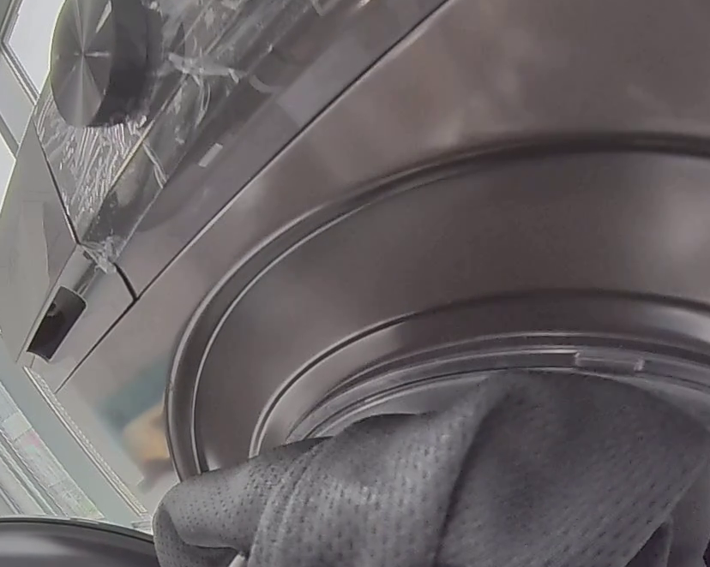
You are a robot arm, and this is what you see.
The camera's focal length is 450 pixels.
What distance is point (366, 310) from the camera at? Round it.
17 cm
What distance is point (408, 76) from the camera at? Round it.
12 cm
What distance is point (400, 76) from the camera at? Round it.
12 cm
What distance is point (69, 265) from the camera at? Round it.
21 cm
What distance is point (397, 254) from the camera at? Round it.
15 cm
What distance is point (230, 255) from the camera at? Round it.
17 cm
